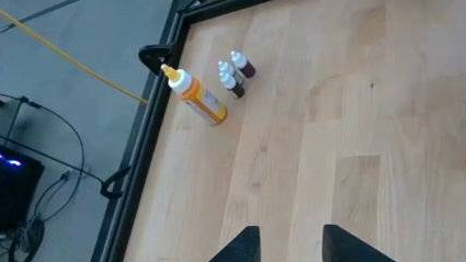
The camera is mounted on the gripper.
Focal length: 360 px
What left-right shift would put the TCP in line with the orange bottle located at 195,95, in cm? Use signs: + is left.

+9.1

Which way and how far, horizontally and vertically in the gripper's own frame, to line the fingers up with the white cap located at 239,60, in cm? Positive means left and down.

[+3.5, -3.7]

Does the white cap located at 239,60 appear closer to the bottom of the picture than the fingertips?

no

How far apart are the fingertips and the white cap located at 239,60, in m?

0.426

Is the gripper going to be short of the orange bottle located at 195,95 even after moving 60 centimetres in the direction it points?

no

